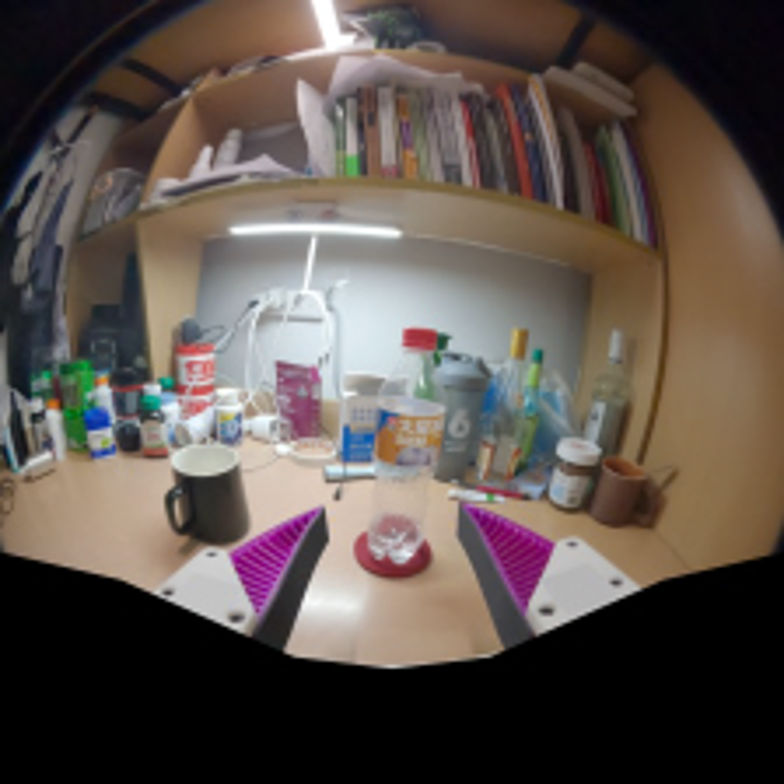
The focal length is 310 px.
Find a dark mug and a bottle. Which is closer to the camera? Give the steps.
Dark mug: pixel (208, 488), depth ≈ 27.5 cm
Bottle: pixel (411, 432), depth ≈ 21.4 cm
Depths: 21.4 < 27.5
Closer to the camera: bottle
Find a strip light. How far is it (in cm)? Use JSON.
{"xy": [348, 229], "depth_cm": 46.7}
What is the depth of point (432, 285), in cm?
73.2
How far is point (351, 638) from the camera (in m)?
0.207
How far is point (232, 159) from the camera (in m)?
0.468
